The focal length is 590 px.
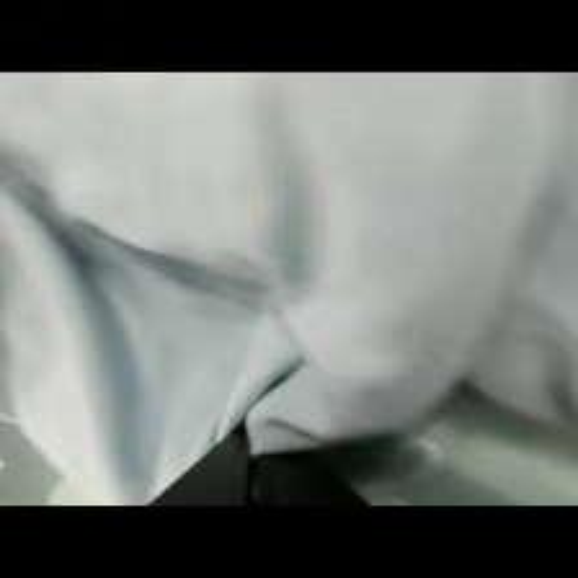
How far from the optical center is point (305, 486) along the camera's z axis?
142 mm

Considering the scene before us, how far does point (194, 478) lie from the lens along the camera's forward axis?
0.145 m

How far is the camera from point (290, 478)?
0.483 feet
